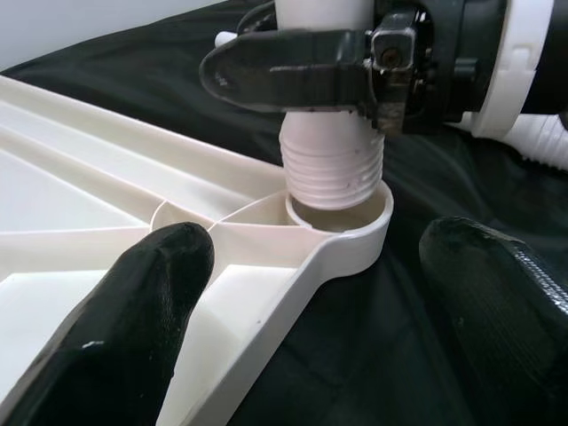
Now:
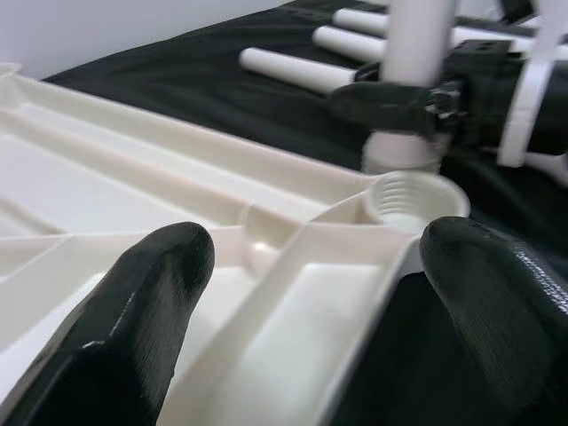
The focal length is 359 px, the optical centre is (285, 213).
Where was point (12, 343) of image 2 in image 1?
out of view
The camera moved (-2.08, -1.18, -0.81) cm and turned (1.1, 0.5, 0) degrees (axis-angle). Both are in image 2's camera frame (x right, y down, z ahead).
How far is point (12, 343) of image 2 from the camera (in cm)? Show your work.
In image 1: out of view, so can't triangulate
Depth ≈ 15.8 cm
